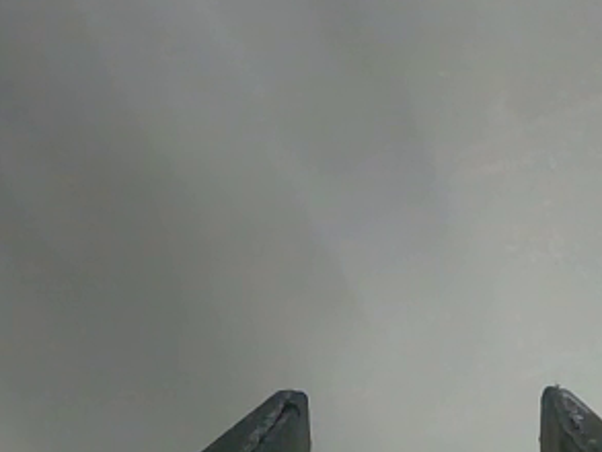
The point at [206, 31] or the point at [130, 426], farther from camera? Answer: point at [130, 426]
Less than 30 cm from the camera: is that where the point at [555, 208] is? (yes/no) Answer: Yes.
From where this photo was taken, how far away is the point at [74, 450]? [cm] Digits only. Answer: 22.0
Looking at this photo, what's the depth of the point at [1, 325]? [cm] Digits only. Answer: 21.0
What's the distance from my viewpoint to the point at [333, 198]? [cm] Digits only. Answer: 19.9
